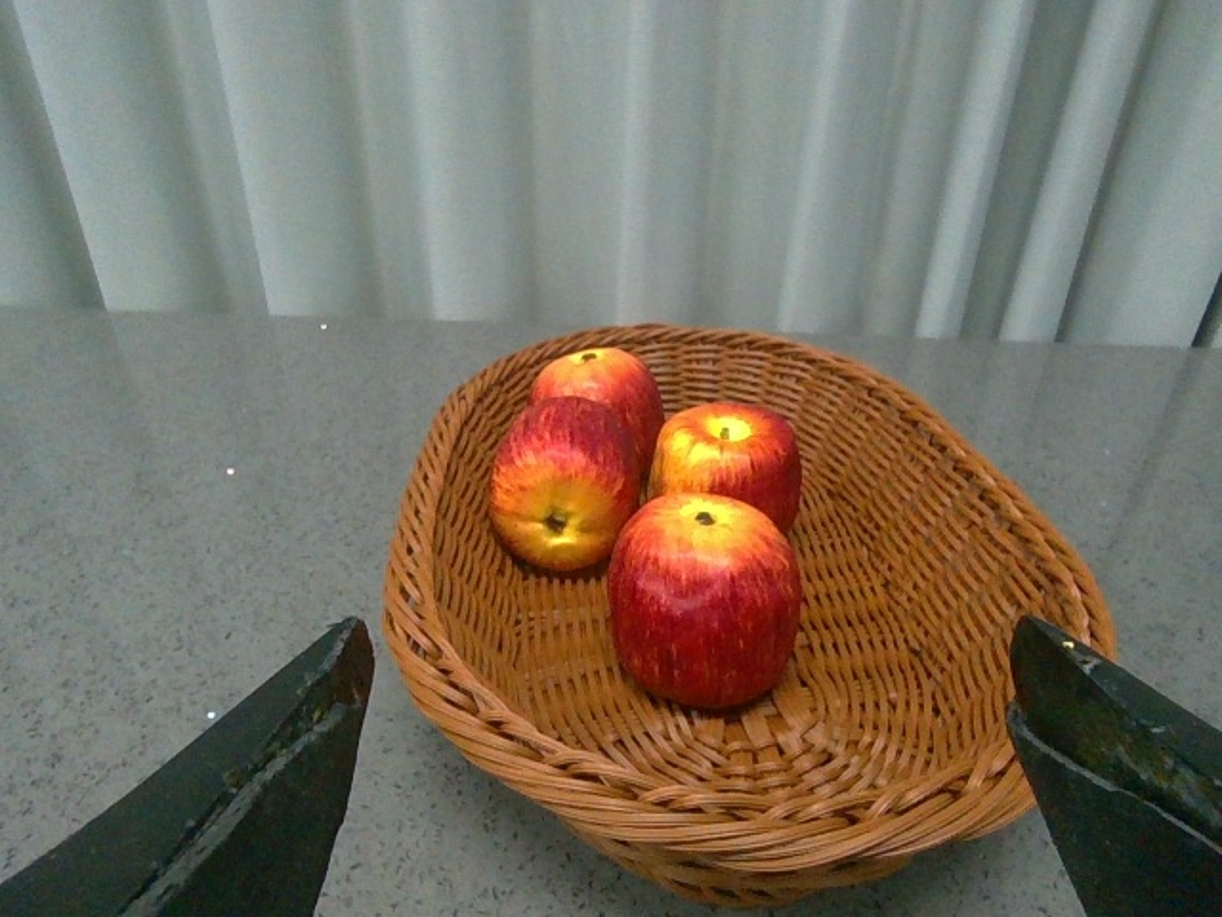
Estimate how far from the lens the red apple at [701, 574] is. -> It's 24.6 centimetres away.
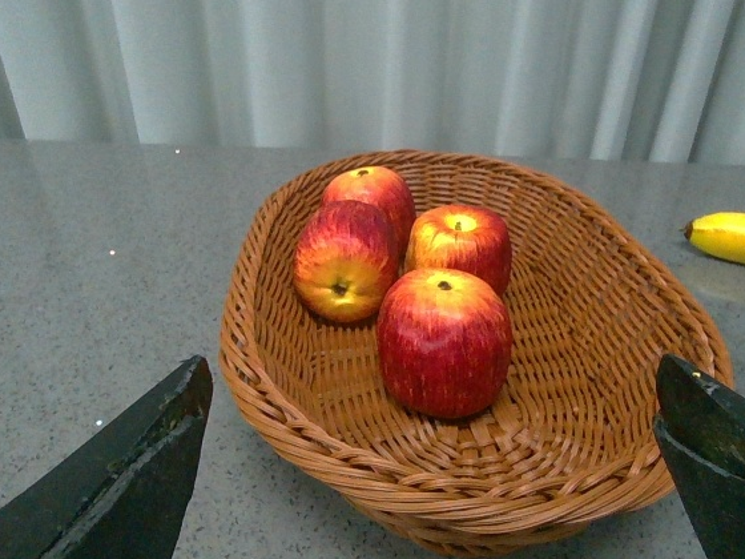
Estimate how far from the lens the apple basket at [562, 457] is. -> It's 24.6 centimetres away.
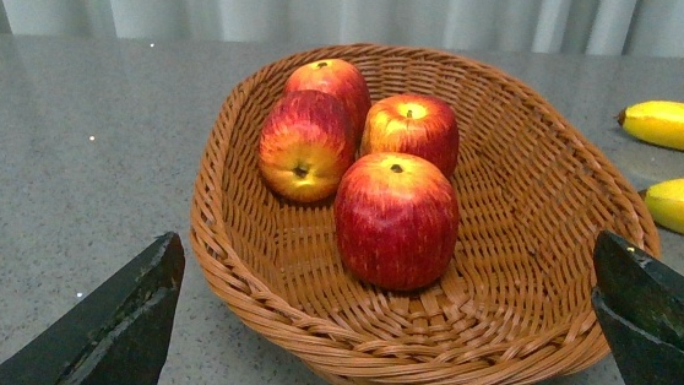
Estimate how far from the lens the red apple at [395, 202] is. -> It's 24.6 centimetres away.
